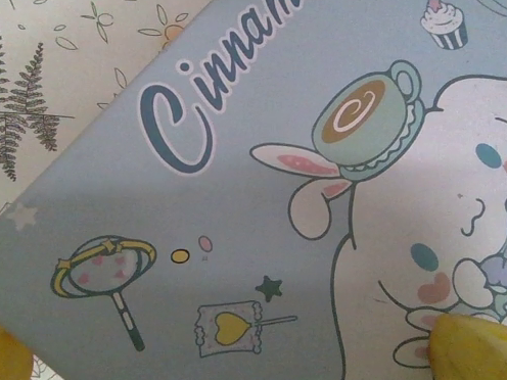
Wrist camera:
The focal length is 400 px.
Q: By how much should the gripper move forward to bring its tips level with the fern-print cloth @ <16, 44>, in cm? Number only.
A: 11
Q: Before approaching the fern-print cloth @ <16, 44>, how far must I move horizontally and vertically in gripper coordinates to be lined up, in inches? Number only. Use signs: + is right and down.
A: [-4, -2]
